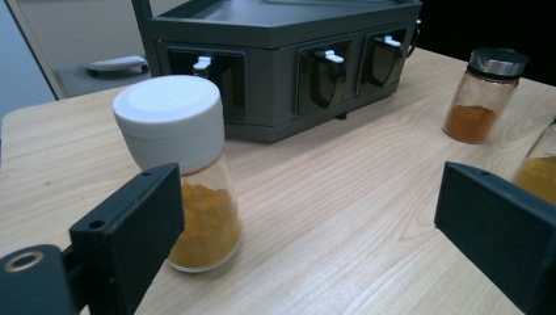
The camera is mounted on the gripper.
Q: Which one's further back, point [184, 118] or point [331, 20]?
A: Point [331, 20].
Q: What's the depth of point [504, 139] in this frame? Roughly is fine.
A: 33cm.
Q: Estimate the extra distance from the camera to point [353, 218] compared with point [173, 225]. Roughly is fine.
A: 15cm.
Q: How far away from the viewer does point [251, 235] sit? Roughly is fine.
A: 22cm.
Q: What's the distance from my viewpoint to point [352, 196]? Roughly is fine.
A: 26cm.
